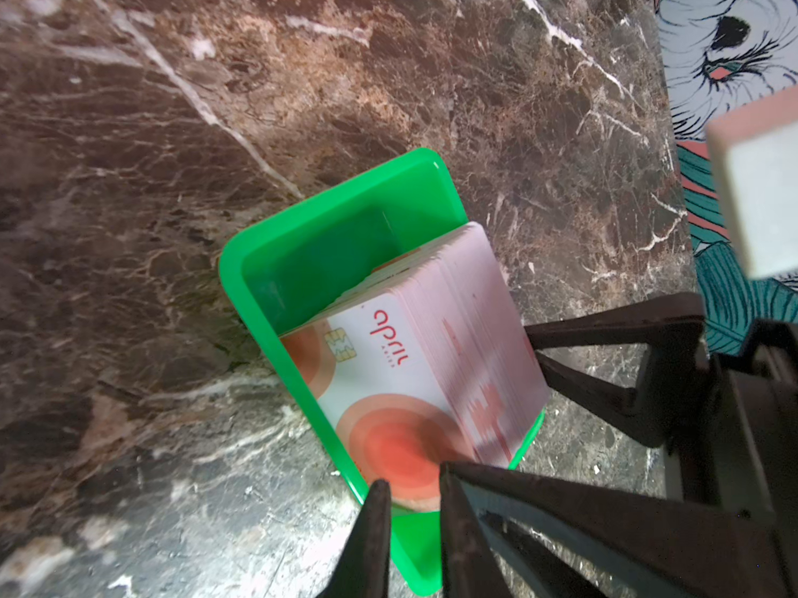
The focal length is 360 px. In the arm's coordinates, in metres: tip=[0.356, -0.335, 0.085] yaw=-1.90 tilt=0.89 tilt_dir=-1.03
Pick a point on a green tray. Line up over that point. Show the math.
Green tray: pixel (310, 252)
Going straight down, the gripper lands at: (313, 450)
Offset right in the picture ≈ -0.008 m
Offset up in the picture ≈ 0.075 m
Picture right, in the arm's axes = (cos(yaw), sin(yaw)) = (cos(-1.90), sin(-1.90)) = (-0.323, -0.946)
Picture up, in the arm's axes = (-sin(yaw), cos(yaw)) = (0.946, -0.323)
Move = offset right · picture right + offset up · picture up = -0.008 · (-0.323, -0.946) + 0.075 · (0.946, -0.323) = (0.074, -0.017) m
Target = tip + move = (0.356, -0.335) + (0.074, -0.017) = (0.430, -0.352) m
Distance to move = √(0.074² + (-0.017)²) = 0.076 m
Lined up before the move (within 0.02 m)? 0.076 ≥ 0.02, so no
